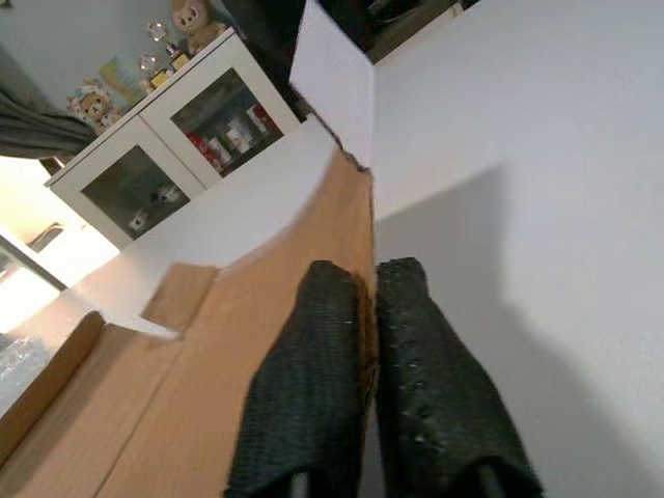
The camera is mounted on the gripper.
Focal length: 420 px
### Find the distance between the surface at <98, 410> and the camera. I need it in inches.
8.7 in.

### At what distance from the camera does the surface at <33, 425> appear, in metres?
0.236 m.

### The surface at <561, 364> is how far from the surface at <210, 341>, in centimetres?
17.1 cm.

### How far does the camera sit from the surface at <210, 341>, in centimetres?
22.2 cm.

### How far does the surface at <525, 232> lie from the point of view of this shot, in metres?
0.148 m.

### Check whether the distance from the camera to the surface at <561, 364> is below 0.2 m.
Yes.

